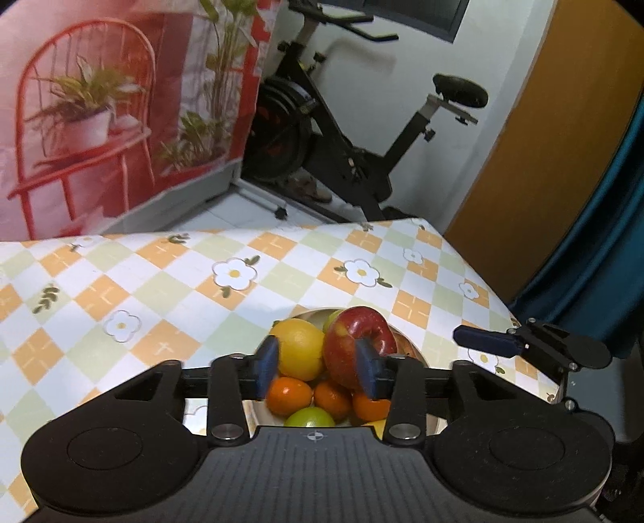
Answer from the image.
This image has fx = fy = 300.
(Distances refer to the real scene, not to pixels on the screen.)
distance from the point at (318, 423) to the point at (292, 191) = 1324 mm.
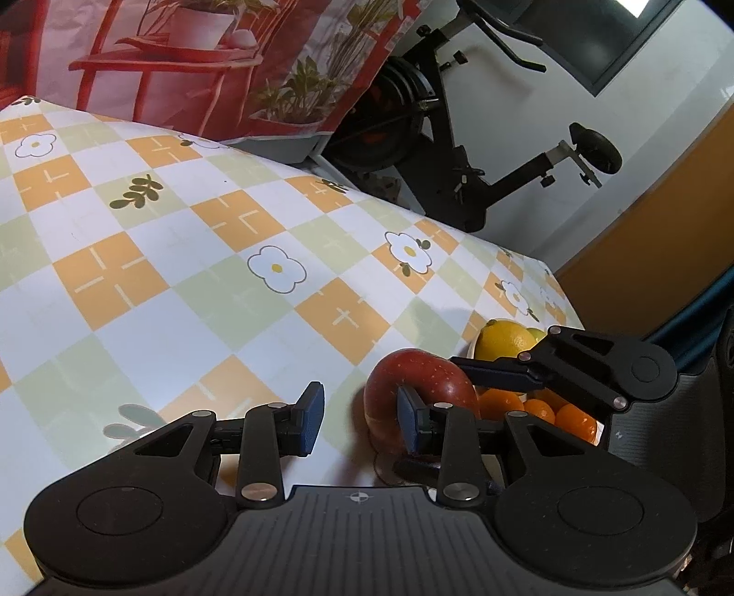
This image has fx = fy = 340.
distance from the point at (421, 163) to the point at (348, 270) = 1065 mm.
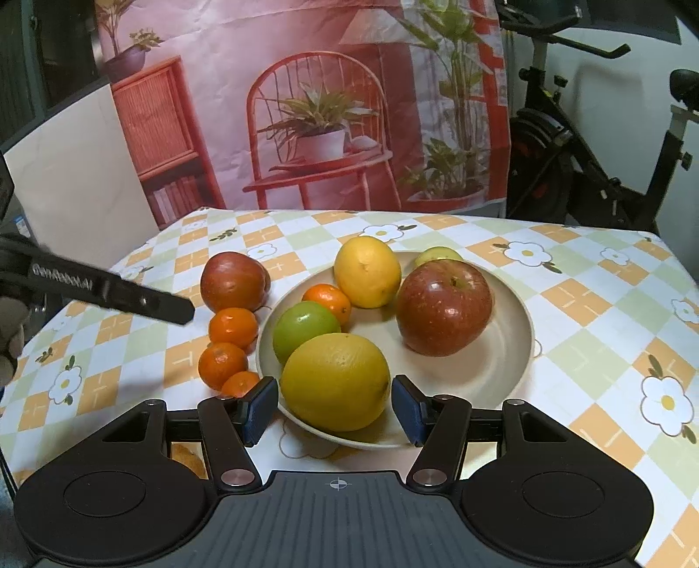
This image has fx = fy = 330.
distance from the point at (296, 234) to the point at (494, 384) = 332 mm.
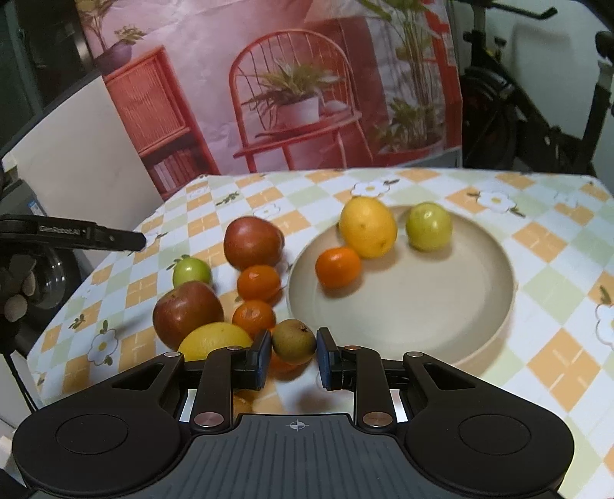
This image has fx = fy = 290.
distance from the point at (447, 66) to the point at (376, 228) = 1104 mm.
